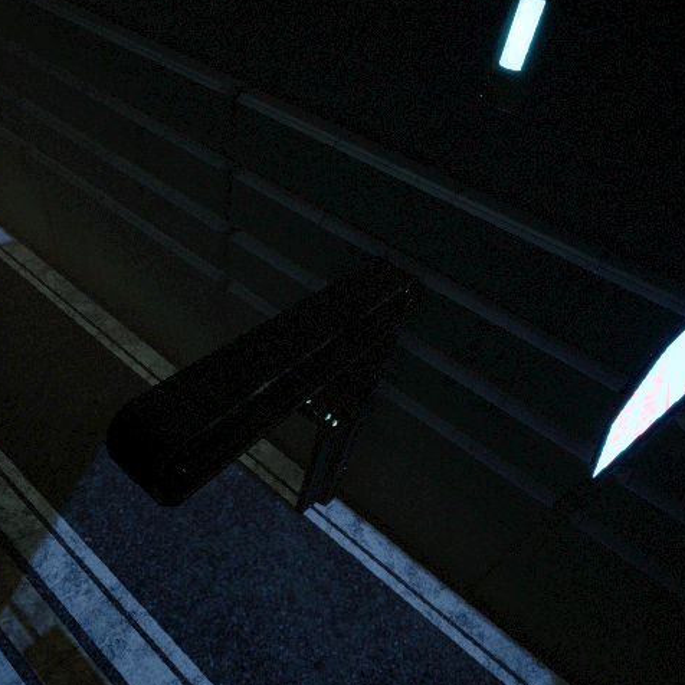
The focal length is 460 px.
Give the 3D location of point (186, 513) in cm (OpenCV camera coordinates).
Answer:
(-271, 295, 767)

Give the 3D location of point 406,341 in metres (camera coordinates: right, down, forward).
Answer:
(0.81, 0.00, 5.99)

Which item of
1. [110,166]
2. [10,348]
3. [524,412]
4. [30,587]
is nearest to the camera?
[524,412]

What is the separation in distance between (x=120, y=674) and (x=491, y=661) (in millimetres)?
5472

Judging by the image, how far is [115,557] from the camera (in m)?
6.88

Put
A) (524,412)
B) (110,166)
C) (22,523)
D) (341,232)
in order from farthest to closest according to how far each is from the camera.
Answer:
(110,166)
(22,523)
(341,232)
(524,412)

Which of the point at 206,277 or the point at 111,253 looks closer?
the point at 206,277

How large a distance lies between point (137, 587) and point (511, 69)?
7.96 metres

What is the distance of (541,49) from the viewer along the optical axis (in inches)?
159

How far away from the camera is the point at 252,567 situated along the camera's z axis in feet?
23.7

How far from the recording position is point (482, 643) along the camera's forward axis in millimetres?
7153

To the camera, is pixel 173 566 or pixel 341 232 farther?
pixel 173 566

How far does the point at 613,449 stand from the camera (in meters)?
3.42

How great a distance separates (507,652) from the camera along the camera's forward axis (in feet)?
23.4

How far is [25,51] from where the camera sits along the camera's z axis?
27.2 ft

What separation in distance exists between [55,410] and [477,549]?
8.03 metres

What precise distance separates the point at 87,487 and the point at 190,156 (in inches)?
224

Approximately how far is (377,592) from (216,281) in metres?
5.83

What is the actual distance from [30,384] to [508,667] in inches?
392

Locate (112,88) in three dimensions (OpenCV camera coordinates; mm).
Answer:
(-3512, -3849, 7141)

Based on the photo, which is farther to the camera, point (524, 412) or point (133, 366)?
point (133, 366)

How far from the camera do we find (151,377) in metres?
9.74

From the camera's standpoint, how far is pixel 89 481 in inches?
303
